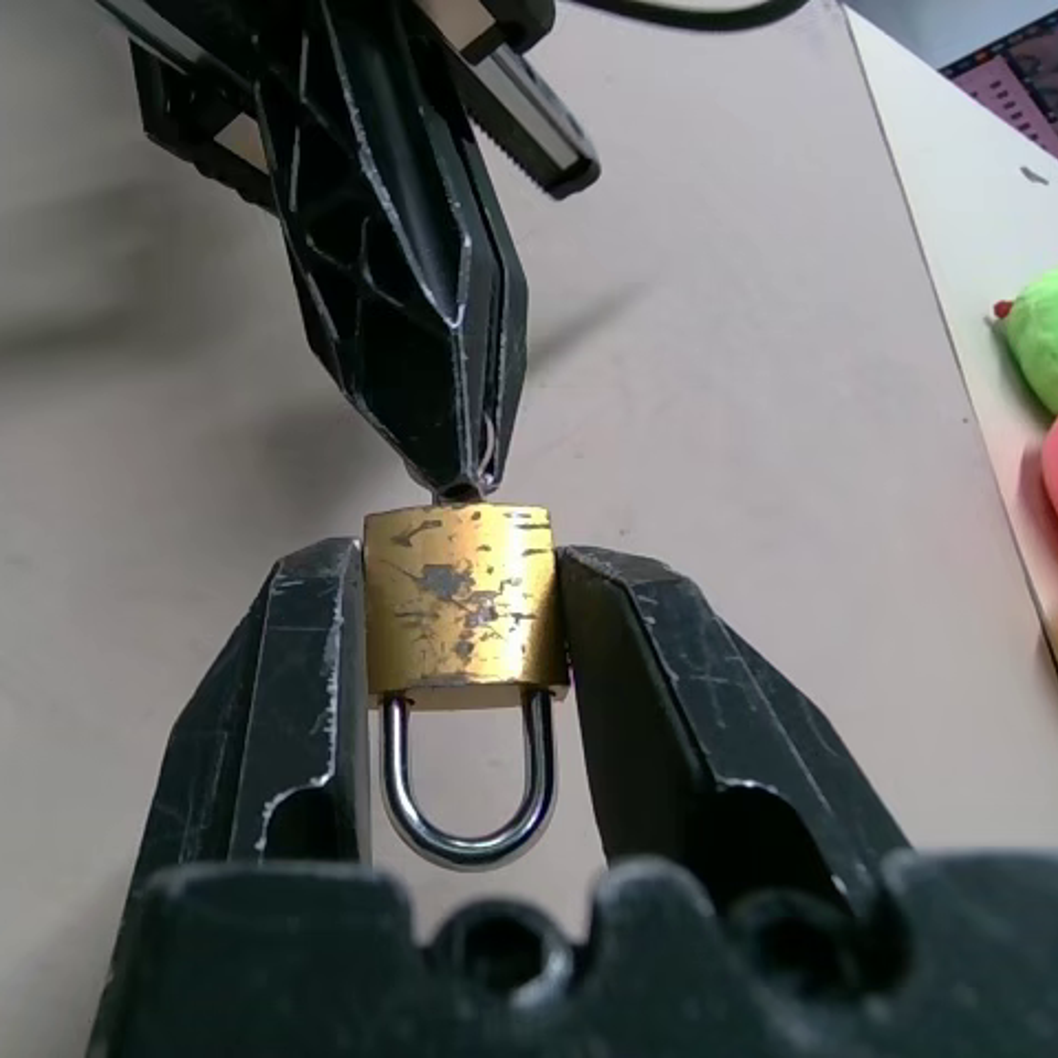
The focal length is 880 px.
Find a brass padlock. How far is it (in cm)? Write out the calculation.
Location: (459, 578)
Edge pixels: (456, 507), (482, 867)
Span in the image = sqrt((482 - 456)^2 + (867 - 507)^2) = 361 px
Real span: about 4.0 cm
Distance from the camera = focal length * real span / span in the image = 880 * 4.0 / 361 = 9.8 cm
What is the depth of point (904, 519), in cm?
29.4
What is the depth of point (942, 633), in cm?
27.3
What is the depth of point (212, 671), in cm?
7.4
